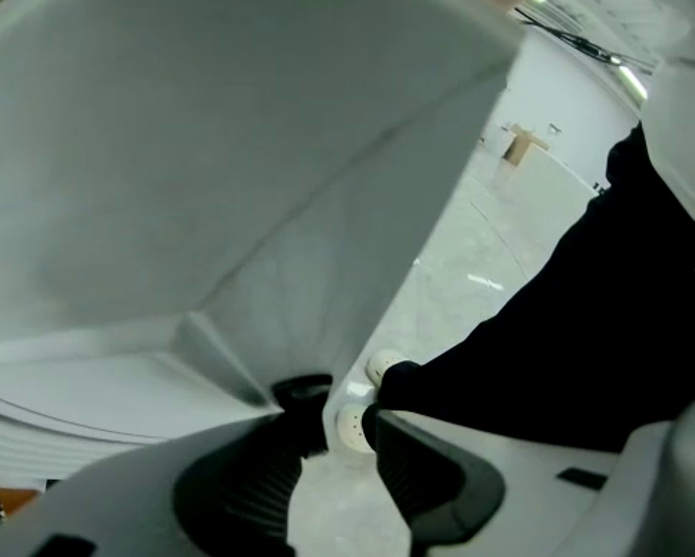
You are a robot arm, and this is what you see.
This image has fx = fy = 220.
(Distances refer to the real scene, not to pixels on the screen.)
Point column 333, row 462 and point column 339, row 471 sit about 0.028m from each other.
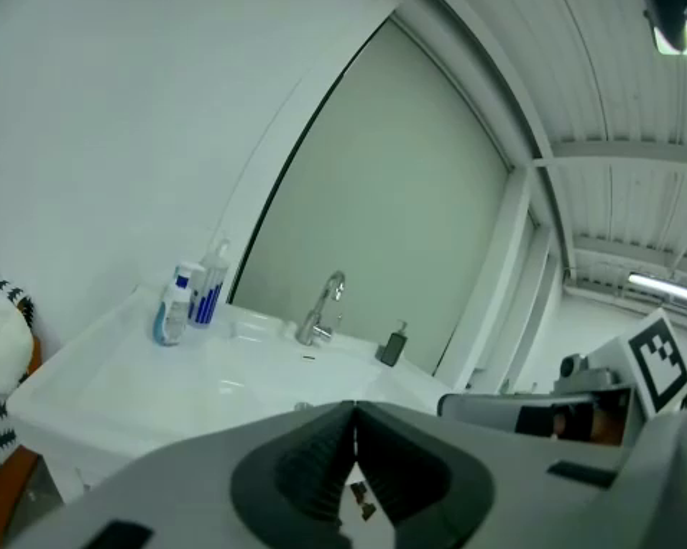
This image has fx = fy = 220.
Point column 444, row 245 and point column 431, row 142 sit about 0.595m from each other.
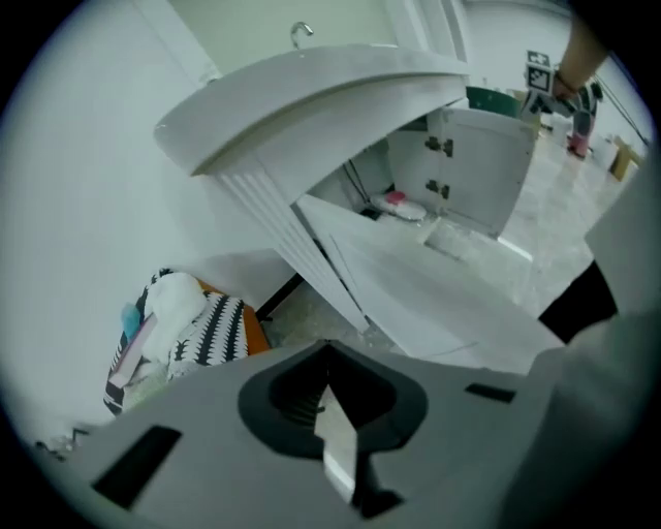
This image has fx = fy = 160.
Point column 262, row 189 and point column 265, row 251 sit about 0.634m from each other.
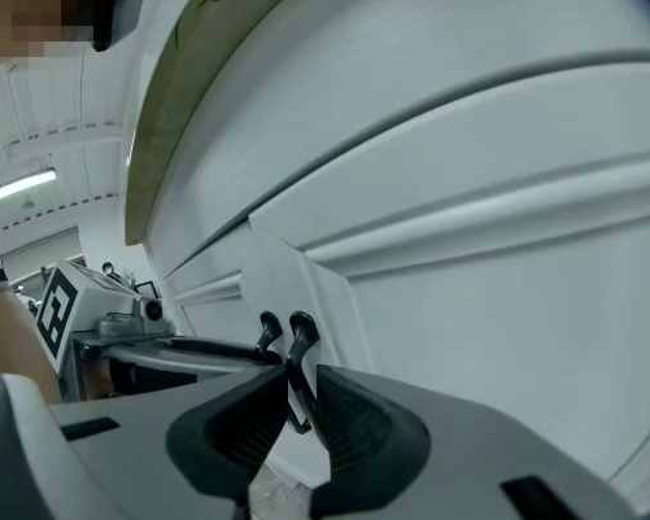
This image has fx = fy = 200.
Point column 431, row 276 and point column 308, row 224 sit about 0.053m from each other.
